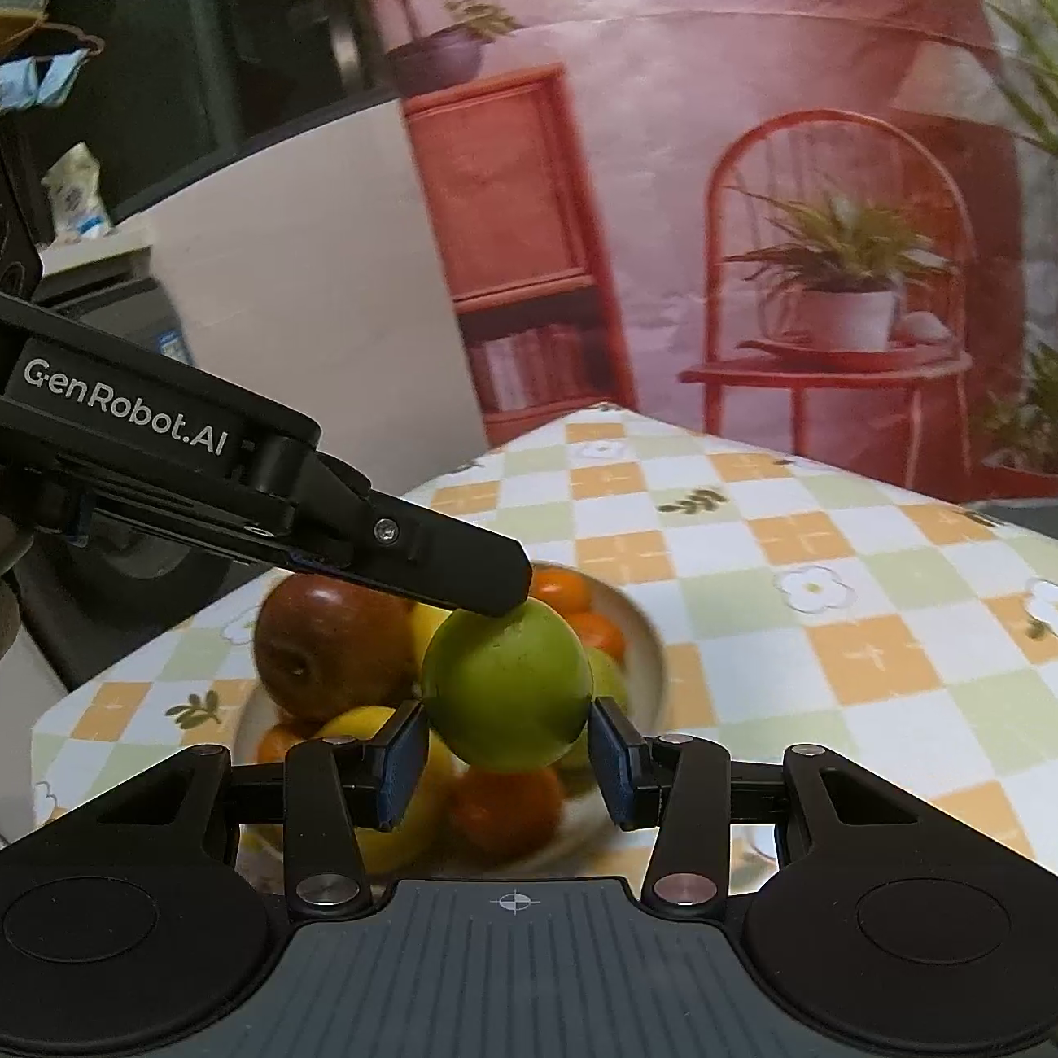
To focus on the green apple at 505,684 instead of the red apple at 334,644, should a photographer set the lens farther or nearer?
Answer:
Nearer
After exchanging the positions of the red apple at 334,644 and the green apple at 505,684, would the camera see the green apple at 505,684 as the more distant of the two?
Answer:
Yes
Claim one: the red apple at 334,644 sits left of the green apple at 505,684. Claim two: the red apple at 334,644 sits right of the green apple at 505,684. Which claim is true, the second claim or the first claim?
Answer:
The first claim
Which would be the incorrect pick if the instruction was 'take the one on the left in this view', the red apple at 334,644 or the green apple at 505,684?
Answer:
The green apple
